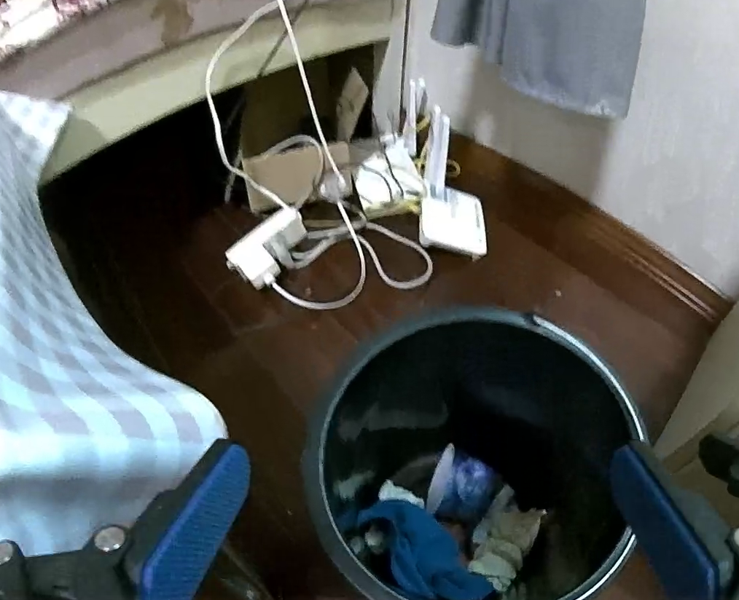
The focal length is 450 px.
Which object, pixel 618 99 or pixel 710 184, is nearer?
pixel 618 99

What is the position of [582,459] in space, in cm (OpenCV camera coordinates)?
(18.6, 14.1, 34.5)

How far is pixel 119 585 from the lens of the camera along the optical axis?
0.185 feet

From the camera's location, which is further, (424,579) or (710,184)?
(710,184)

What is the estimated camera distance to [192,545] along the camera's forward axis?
7.9 cm

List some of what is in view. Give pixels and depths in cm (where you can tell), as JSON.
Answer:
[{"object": "round black trash bin", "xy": [497, 368], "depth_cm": 38.2}, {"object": "blue-and-white cup", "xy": [464, 481], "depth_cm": 41.4}, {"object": "white router", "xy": [453, 223], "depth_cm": 72.5}, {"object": "power strip", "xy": [264, 252], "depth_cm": 67.1}, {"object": "checked cloth", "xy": [1, 346]}, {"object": "crumpled cream wad", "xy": [504, 543], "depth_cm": 37.7}]

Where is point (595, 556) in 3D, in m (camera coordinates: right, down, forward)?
(0.154, 0.181, 0.246)

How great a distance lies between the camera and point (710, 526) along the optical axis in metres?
0.058

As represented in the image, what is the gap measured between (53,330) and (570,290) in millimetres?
697

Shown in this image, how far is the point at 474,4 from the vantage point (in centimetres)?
50.4

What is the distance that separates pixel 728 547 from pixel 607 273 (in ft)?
2.391

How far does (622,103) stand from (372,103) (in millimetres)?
601

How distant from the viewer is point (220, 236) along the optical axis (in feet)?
2.549

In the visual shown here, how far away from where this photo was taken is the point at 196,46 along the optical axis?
529 millimetres

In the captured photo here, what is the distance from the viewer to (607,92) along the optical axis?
414 millimetres

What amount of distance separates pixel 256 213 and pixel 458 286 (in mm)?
396

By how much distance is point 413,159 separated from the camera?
879 millimetres

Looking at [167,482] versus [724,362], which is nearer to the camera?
[167,482]
